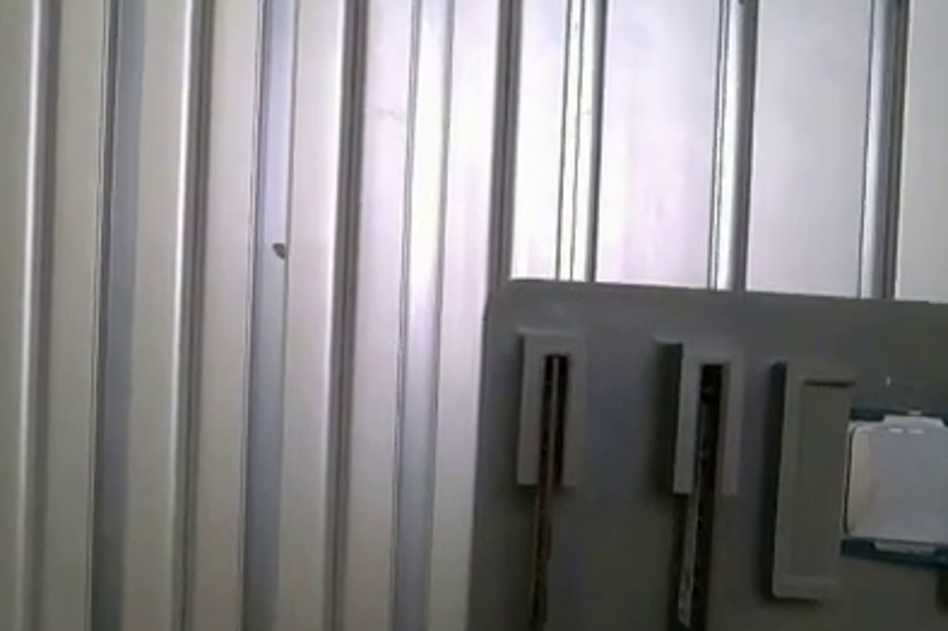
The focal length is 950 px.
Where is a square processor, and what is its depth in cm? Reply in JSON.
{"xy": [917, 468], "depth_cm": 23.2}
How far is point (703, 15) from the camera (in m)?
0.246
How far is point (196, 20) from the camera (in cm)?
24.7
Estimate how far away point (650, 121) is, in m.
0.246
